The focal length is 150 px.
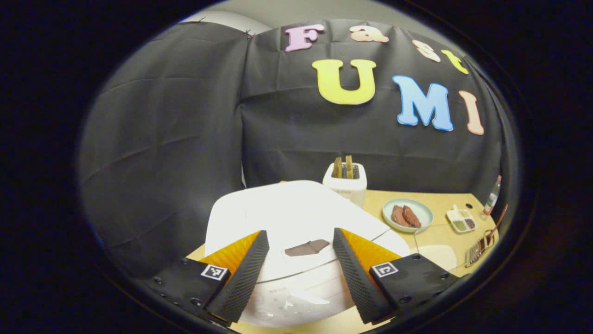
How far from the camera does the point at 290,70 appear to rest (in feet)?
2.366

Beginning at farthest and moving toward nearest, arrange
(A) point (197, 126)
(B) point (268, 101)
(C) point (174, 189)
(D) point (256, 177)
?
(D) point (256, 177)
(B) point (268, 101)
(A) point (197, 126)
(C) point (174, 189)

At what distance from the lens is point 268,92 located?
0.805 metres

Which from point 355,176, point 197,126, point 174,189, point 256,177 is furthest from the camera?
point 256,177

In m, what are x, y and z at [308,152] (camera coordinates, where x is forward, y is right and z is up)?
(0.808, 0.066, 0.099)

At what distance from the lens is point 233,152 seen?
3.019ft

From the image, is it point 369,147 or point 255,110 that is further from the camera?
point 255,110

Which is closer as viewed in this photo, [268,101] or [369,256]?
[369,256]

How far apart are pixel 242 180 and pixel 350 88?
3.256 ft

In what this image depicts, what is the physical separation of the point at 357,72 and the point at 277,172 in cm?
82.2

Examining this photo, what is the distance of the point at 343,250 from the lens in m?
0.108

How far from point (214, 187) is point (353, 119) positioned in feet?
2.983

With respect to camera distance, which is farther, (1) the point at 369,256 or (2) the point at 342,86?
(2) the point at 342,86

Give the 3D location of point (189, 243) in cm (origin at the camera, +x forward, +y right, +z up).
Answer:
(62.2, -67.1, -53.1)

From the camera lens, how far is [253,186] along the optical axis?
41.15 inches

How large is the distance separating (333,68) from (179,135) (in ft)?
3.019

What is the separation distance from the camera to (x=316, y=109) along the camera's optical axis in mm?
724

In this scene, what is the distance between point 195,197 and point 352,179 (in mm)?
824

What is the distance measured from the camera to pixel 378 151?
66.1cm

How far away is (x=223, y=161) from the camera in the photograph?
0.865 m

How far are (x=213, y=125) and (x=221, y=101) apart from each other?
0.616ft

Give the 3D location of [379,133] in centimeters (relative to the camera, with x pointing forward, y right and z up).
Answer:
(63.2, 41.0, 19.9)

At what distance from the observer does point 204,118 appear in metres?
0.693
